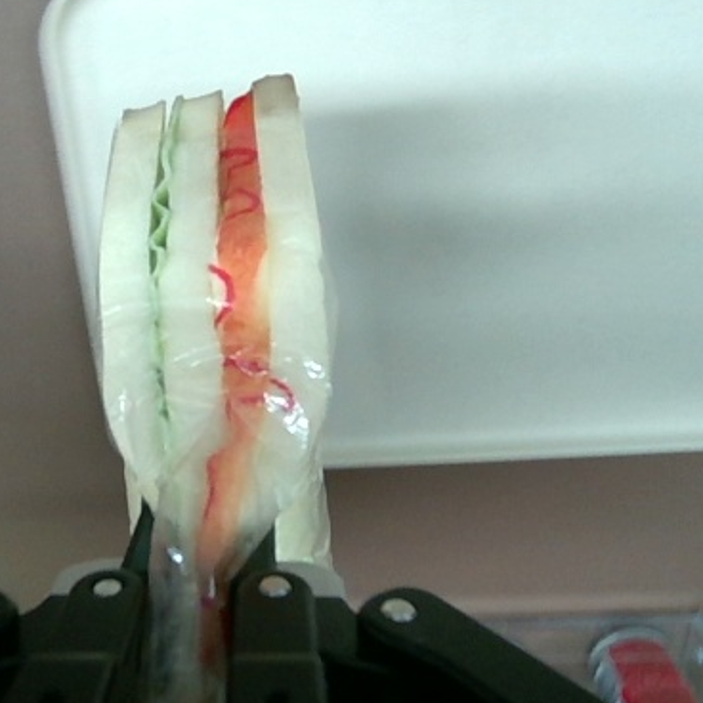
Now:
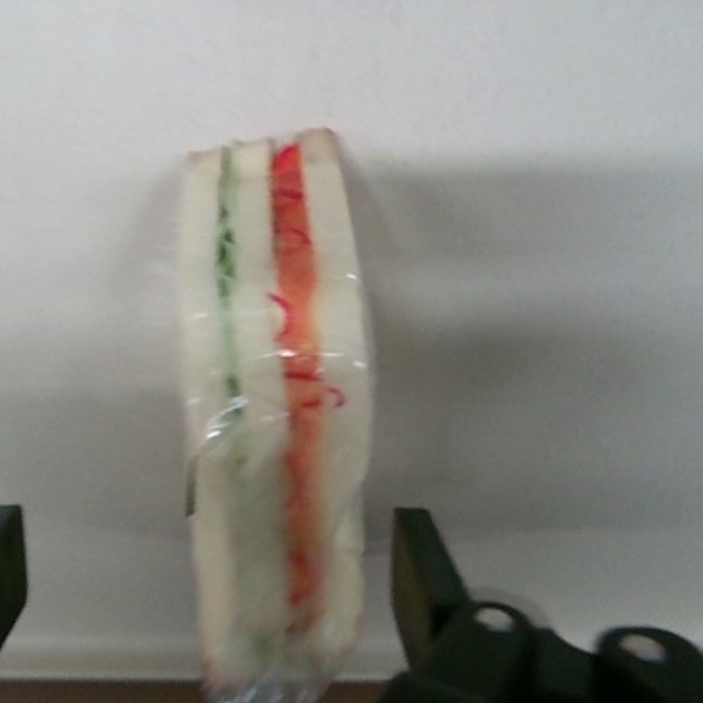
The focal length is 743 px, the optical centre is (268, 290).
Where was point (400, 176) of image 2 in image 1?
[557, 103]
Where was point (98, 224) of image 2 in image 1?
[347, 141]
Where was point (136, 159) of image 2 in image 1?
[378, 95]
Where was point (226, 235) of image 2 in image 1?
moved
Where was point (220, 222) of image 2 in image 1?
moved
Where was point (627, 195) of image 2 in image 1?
out of view
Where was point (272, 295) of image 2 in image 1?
moved
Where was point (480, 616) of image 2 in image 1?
on the gripper
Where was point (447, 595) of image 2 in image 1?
on the gripper
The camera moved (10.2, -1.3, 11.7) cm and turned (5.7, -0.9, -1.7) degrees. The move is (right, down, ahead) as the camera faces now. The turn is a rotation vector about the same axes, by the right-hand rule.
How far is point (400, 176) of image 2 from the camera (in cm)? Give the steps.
Same point in image 1: (557, 103)
Lens distortion: small
With the camera's turn undone = (557, 103) rotated by (-5.7, 0.9, 1.7) degrees = (569, 188)
Parallax in x = 569 - 400 = 169 px
Pixels from centre = 569 - 268 = 301 px
Depth = (focal length * move right - pixels from centre * move ahead) / parallax = (743 * 10.2 - 301 * 11.7) / 169 = (7578.6 - 3521.7) / 169 = 4056.9 / 169 = 24.0 cm
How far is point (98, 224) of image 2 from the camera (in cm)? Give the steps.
Same point in image 1: (347, 141)
Lens distortion: small
With the camera's turn undone = (347, 141) rotated by (-5.7, 0.9, 1.7) degrees = (361, 219)
Parallax in x = 361 - 98 = 263 px
Pixels from centre = 361 - 268 = 93 px
Depth = (focal length * move right - pixels from centre * move ahead) / parallax = (743 * 10.2 - 93 * 11.7) / 263 = (7578.6 - 1088.1) / 263 = 6490.5 / 263 = 24.7 cm
